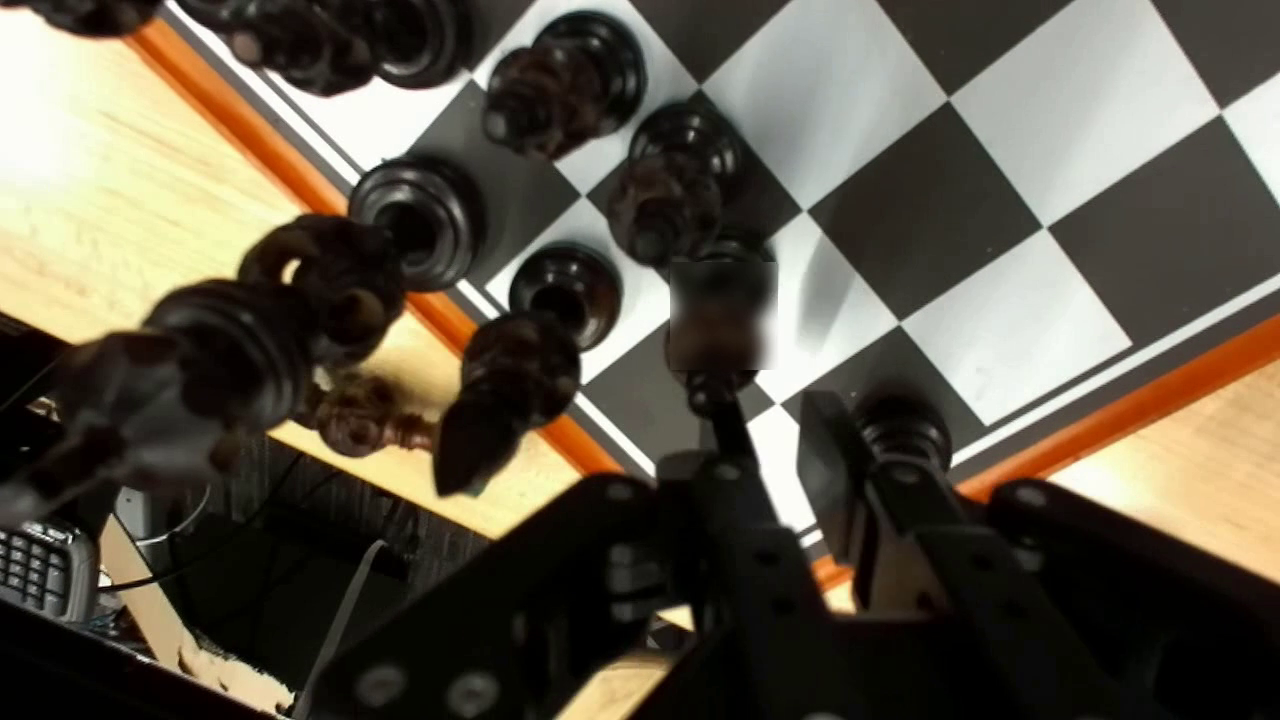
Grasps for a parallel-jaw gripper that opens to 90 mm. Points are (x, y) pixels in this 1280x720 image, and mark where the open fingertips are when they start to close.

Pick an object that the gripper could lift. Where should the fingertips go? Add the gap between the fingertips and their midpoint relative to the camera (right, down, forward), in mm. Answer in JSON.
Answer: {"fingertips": [[501, 154], [634, 14]], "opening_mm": 38, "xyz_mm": [-15, -53, 143]}

